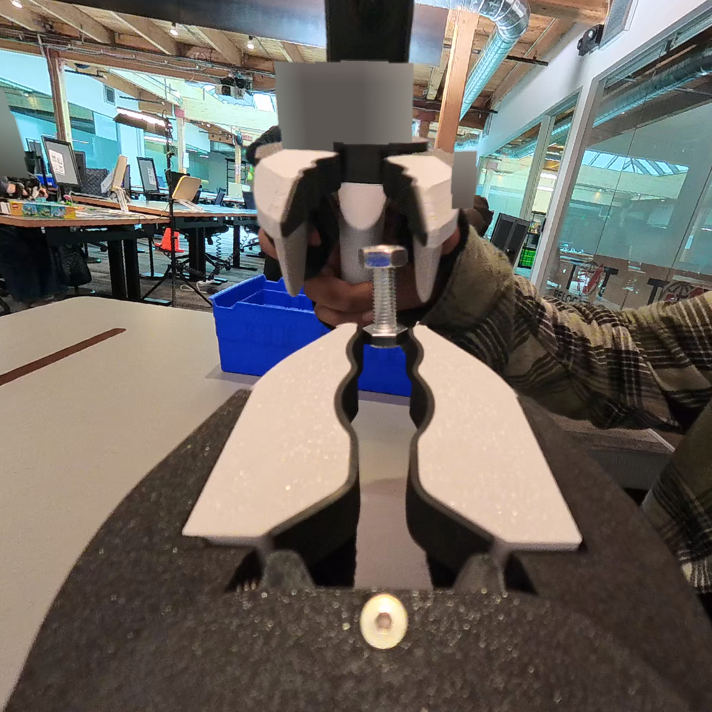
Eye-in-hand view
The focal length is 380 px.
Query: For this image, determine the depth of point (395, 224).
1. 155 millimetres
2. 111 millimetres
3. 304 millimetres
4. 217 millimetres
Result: 4. 217 millimetres
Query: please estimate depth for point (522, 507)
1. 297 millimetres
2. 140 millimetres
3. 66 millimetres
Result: 3. 66 millimetres
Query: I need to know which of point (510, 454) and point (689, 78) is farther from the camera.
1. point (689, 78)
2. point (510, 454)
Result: 1. point (689, 78)
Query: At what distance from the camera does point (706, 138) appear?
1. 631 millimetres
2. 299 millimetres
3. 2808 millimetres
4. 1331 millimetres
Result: 3. 2808 millimetres
